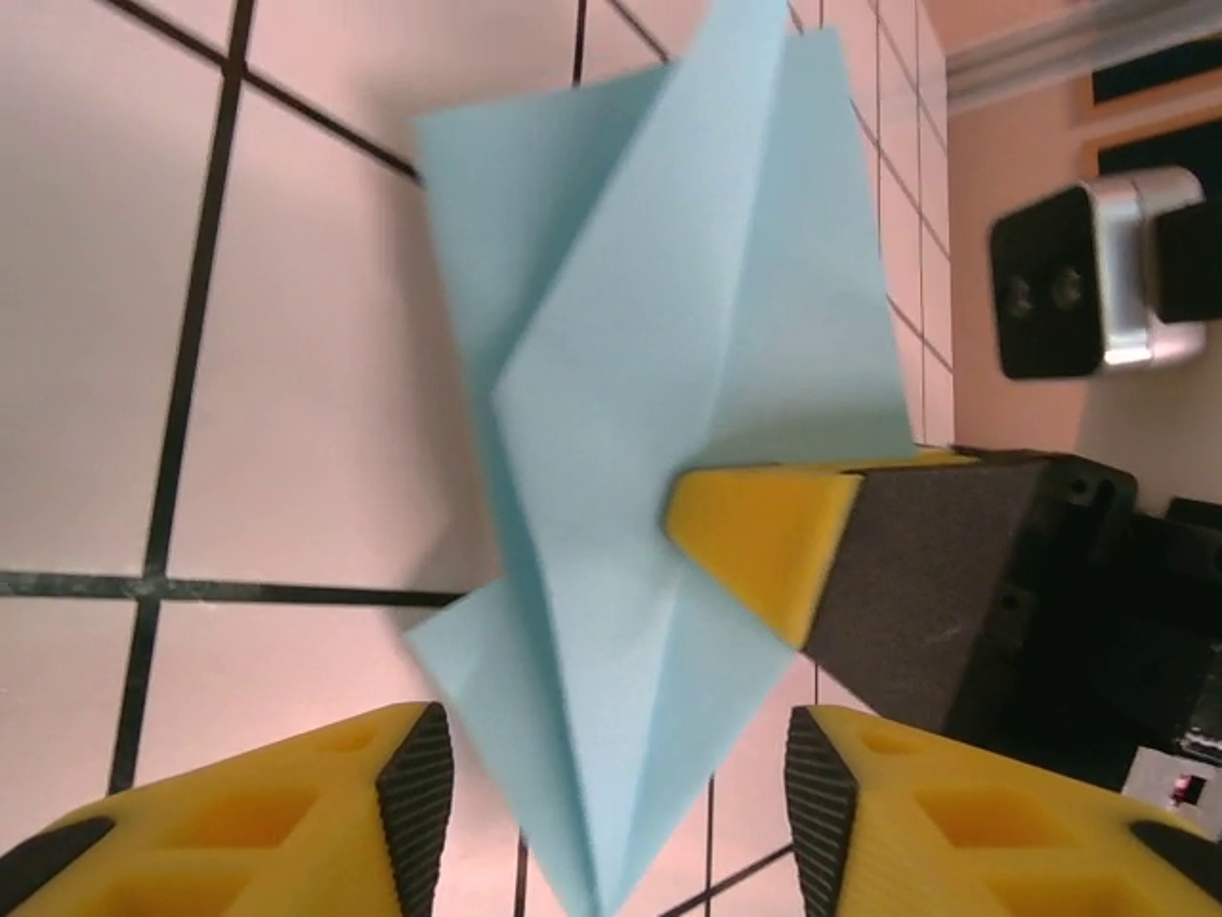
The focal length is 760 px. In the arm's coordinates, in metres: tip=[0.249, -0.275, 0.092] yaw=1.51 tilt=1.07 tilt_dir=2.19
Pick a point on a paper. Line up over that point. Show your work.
Paper: pixel (655, 237)
Spot straight below the gripper: (252, 675)
Gap right in the image: about 0.044 m
Gap up in the image: about 0.086 m
Image right, in the arm's axes = (cos(yaw), sin(yaw)) = (cos(1.51), sin(1.51)) = (0.061, 0.998)
Image up, in the arm's axes = (-sin(yaw), cos(yaw)) = (-0.998, 0.061)
Move = gap right * image right + gap up * image up = 0.044 * (0.061, 0.998) + 0.086 * (-0.998, 0.061) = (-0.083, 0.049) m
Goal = tip + move = (0.249, -0.275) + (-0.083, 0.049) = (0.166, -0.226) m
Length of the move = sqrt((-0.083)^2 + 0.049^2) = 0.096 m
Lined up before the move (within 0.02 m)? 0.096 >= 0.02, so no
